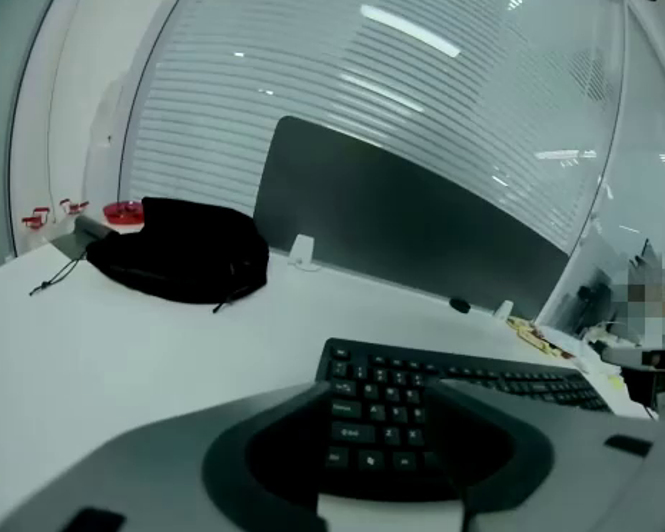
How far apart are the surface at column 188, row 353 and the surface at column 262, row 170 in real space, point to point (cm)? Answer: ~34 centimetres
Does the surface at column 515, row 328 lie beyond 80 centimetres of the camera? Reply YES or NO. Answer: NO
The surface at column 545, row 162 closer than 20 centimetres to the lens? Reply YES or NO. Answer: NO
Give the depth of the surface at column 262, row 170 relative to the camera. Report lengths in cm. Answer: ~40 centimetres
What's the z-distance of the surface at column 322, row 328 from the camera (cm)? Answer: ~26 centimetres
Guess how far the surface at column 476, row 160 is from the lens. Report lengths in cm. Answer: ~37 centimetres
